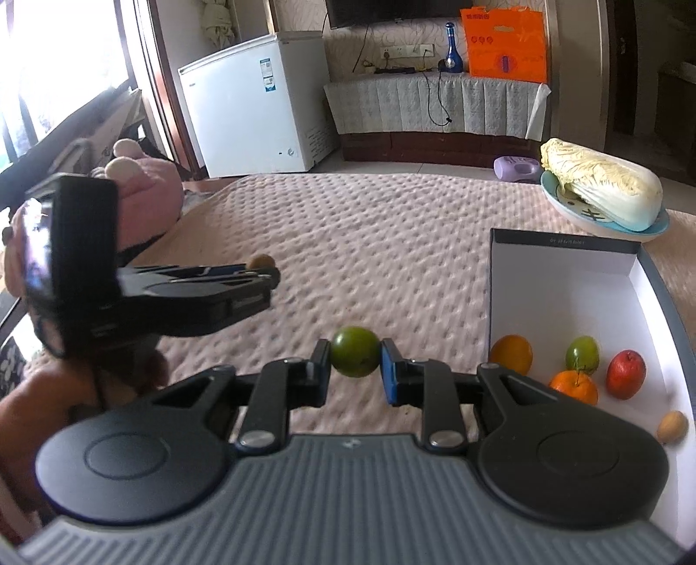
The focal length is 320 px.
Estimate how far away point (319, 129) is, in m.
1.844
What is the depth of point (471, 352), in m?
0.232
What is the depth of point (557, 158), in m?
0.367
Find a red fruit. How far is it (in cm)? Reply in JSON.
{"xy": [617, 379], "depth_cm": 15.5}
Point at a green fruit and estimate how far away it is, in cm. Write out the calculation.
Position in the image: (356, 350)
Opposite edges: (355, 327), (355, 377)
Span in pixels = 377 - 327 = 50 px
True span ~ 2.2 cm
Depth = focal length * true span / span in pixels = 320 * 2.2 / 50 = 14.1 cm
